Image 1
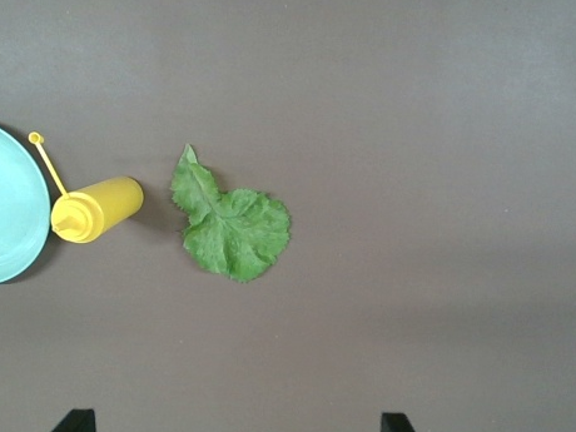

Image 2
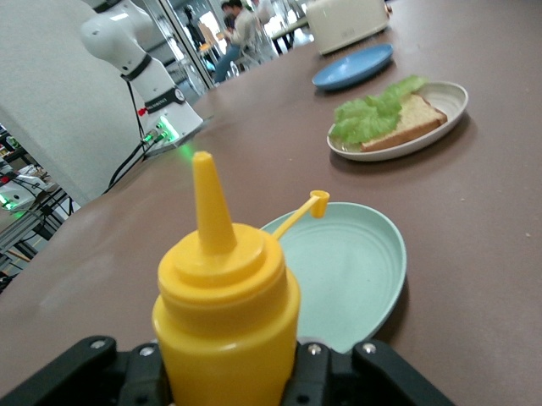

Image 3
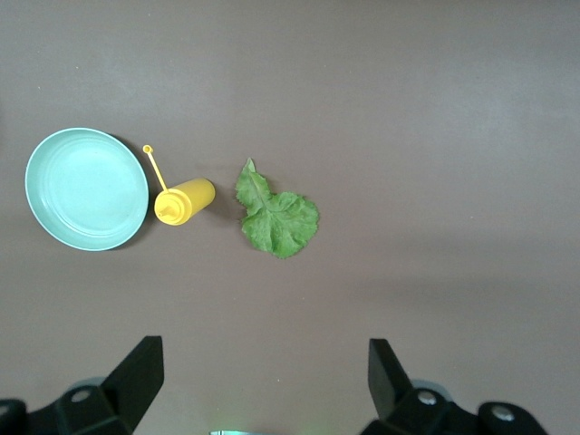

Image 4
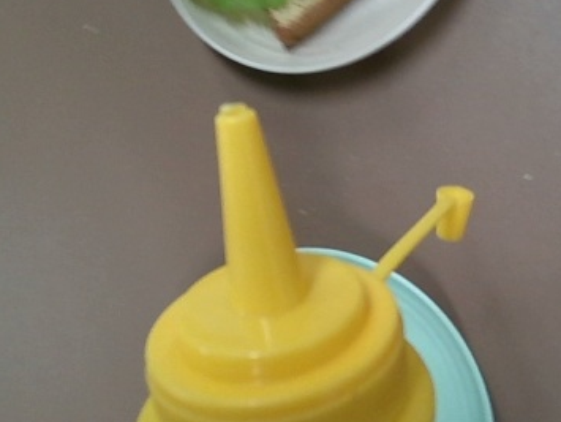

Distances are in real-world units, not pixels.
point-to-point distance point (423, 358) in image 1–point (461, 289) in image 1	4 inches
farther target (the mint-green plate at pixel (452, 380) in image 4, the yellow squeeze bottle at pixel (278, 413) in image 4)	the mint-green plate
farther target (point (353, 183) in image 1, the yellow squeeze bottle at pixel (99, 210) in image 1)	point (353, 183) in image 1
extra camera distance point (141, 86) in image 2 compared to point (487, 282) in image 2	30 inches
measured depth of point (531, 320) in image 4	12 inches
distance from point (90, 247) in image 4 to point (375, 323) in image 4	15 inches
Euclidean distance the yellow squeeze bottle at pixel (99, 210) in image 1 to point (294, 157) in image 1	9 inches
